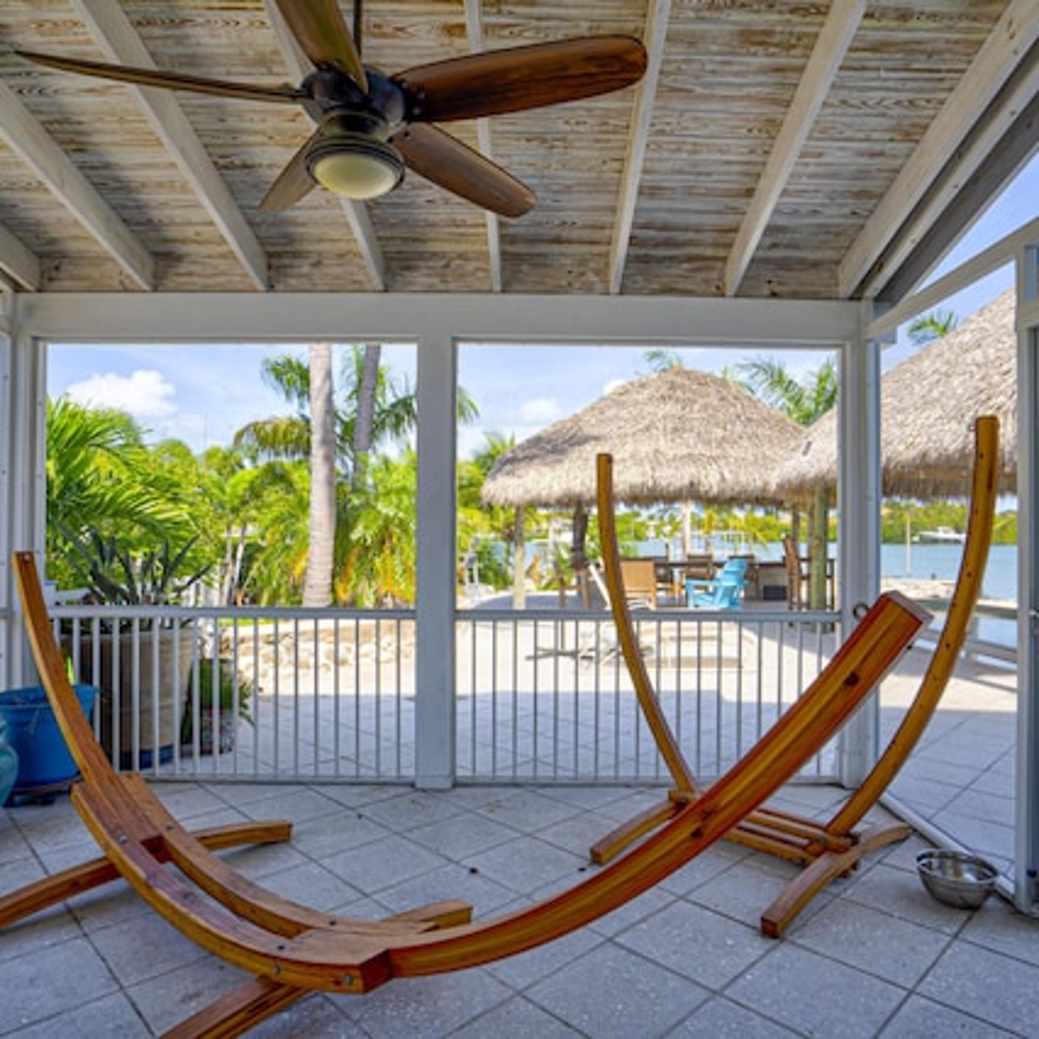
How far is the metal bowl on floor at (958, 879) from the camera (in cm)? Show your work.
Endpoints: (918, 874), (999, 874)
Real span: about 29.2 cm
Span in the image = 999 - 918 = 81 px
Focal length: about 770 px
Distance from the camera = focal length * real span / span in the image = 770 * 29.2 / 81 = 277.6 cm
